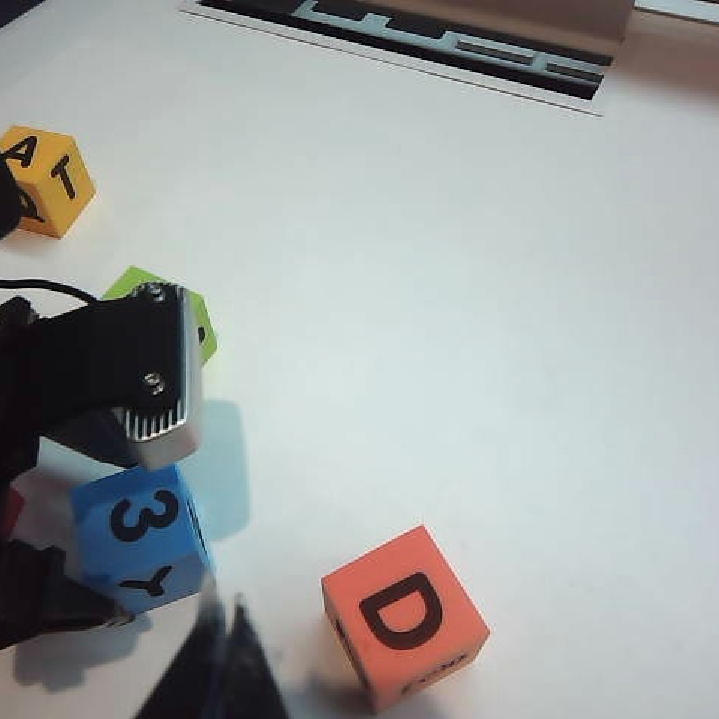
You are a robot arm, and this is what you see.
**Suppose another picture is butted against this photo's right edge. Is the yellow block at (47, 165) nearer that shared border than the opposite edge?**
No.

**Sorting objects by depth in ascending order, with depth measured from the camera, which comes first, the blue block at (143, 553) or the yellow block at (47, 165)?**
The blue block.

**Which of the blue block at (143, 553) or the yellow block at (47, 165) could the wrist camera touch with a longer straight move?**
The yellow block.

